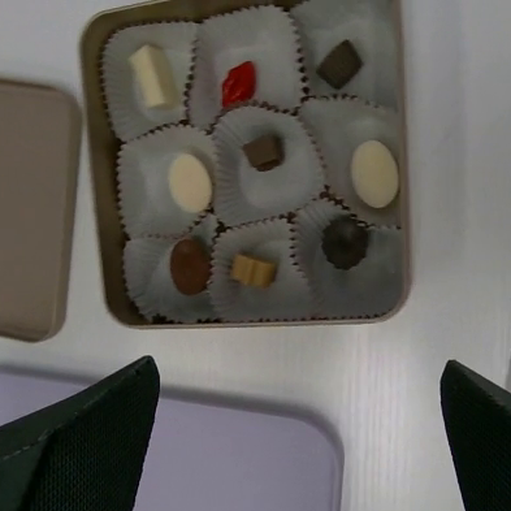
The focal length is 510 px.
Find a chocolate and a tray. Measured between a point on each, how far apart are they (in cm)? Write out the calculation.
Chocolate: at (341, 65), depth: about 30.0 cm
Tray: at (237, 510), depth: about 36.5 cm
Gap in the image plane: about 29.7 cm
Depth gap = 36.5 - 30.0 = 6.5 cm
Distance = sqrt(gap in the image plane^2 + depth gap^2) = sqrt(29.7^2 + 6.5^2) = 30.4 cm
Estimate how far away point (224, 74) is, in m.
0.326
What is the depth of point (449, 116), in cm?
30.4
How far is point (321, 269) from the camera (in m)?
0.314
